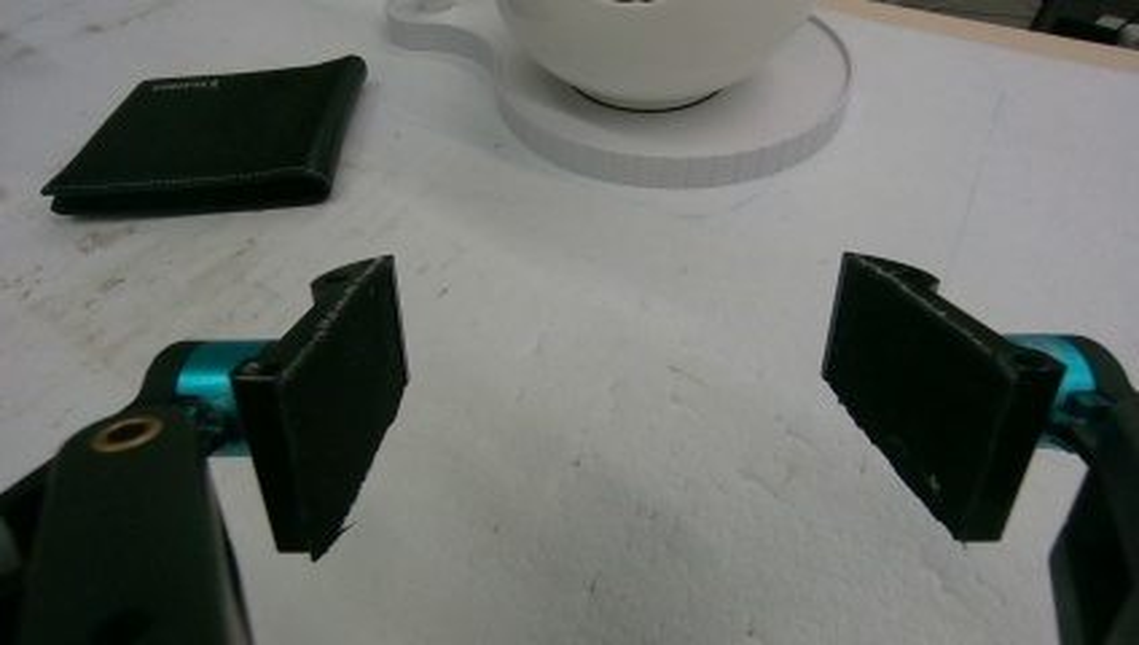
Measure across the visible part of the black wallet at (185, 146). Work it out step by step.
Physical size ≈ 11.1 cm
Endpoints: (73, 160), (345, 128)
Apparent size = √((345 - 73)² + (160 - 128)²) = 274 px
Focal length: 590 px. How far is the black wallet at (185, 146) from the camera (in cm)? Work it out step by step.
Depth = focal length · physical size / apparent size = 590 · 11.1 / 274 = 23.9 cm
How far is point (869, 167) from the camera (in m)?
0.240
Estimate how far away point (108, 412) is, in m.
0.182
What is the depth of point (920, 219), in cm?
22.0
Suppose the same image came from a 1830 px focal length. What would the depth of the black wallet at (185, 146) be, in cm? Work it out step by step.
Depth = focal length · physical size / apparent size = 1830 · 11.1 / 274 = 74.1 cm
